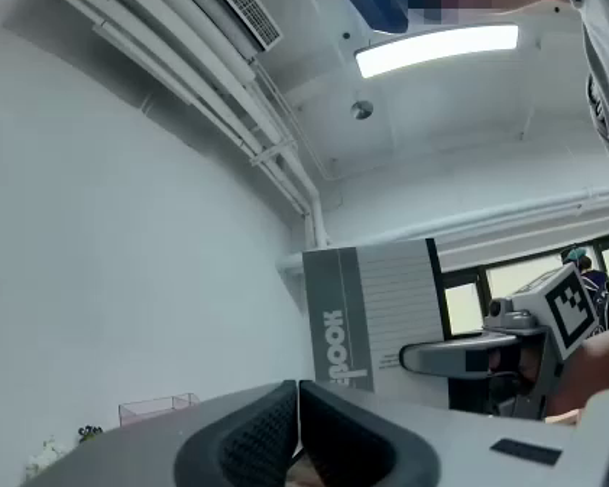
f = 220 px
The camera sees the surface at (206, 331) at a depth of 1.15 m.
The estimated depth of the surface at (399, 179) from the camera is 2.35 m.
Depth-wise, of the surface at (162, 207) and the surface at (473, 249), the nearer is the surface at (162, 207).
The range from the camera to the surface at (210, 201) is 1.46 m.
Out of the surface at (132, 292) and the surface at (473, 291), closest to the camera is the surface at (132, 292).
